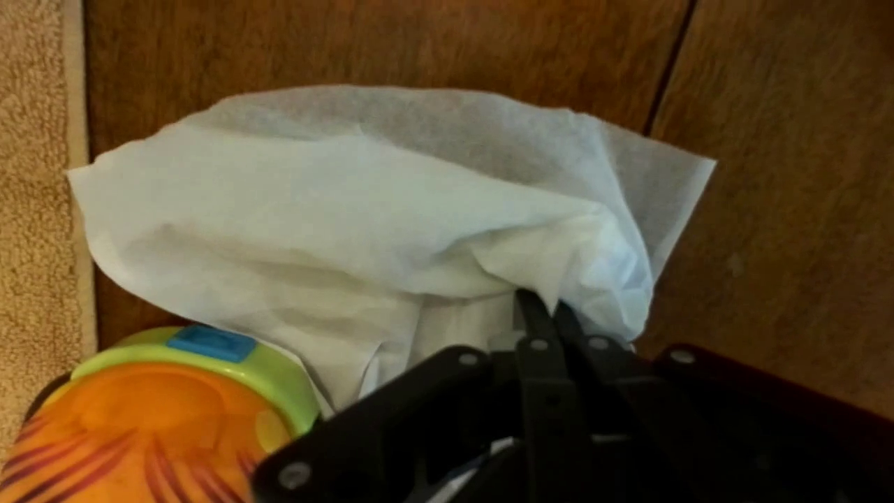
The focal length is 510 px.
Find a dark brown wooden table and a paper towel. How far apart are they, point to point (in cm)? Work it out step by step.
Dark brown wooden table: pixel (775, 279), depth ≈ 16.6 cm
Paper towel: pixel (313, 202), depth ≈ 15.3 cm
Difference in the image plane ≈ 14.8 cm
Depth difference = 16.6 - 15.3 = 1.3 cm
Distance = √(difference in the image plane² + depth difference²) = √(14.8² + 1.3²) = 14.9 cm
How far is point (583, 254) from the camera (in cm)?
14.5
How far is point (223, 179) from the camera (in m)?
0.153
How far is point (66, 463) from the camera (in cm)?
13.0
